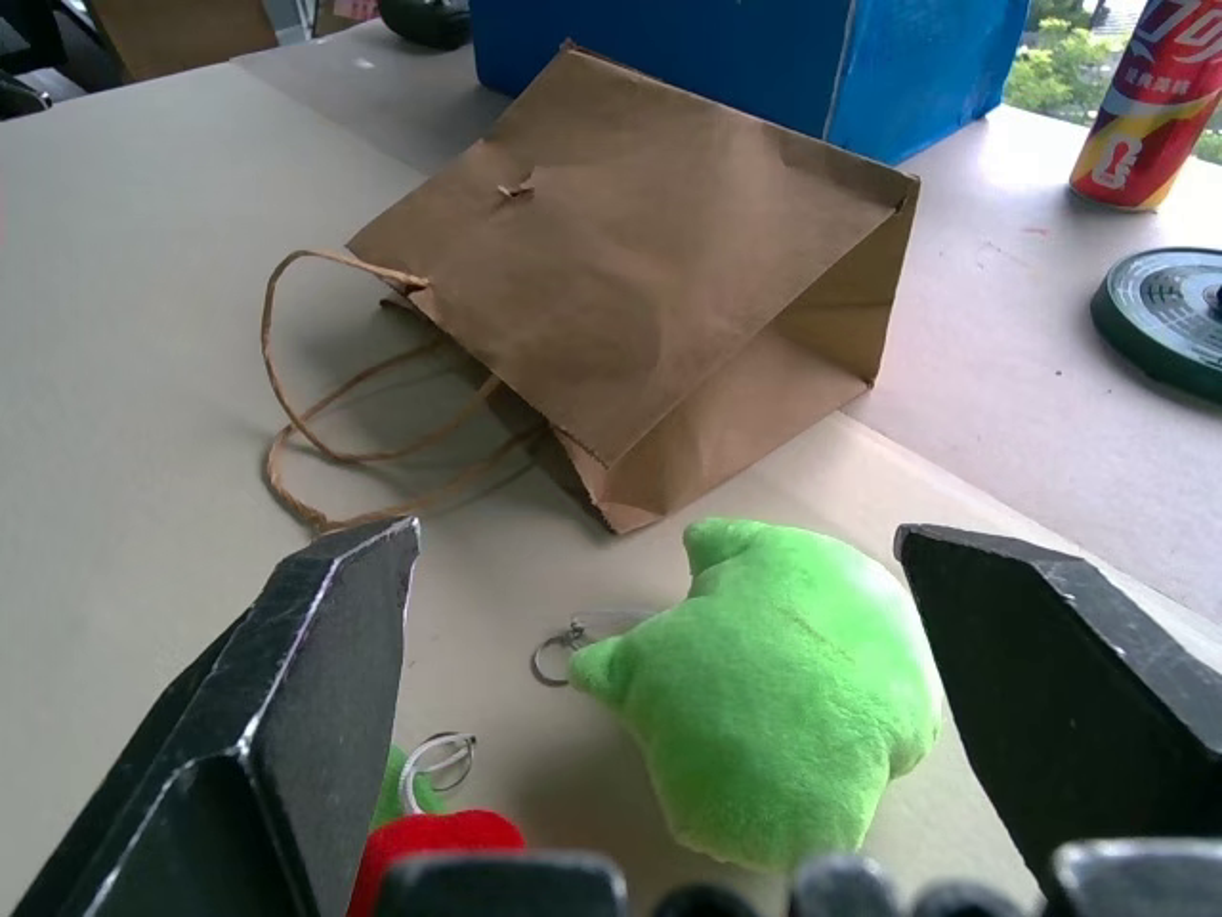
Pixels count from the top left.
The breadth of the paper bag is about 148 mm.
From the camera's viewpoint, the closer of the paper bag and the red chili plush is the red chili plush.
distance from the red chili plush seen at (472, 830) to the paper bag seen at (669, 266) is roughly 196 mm
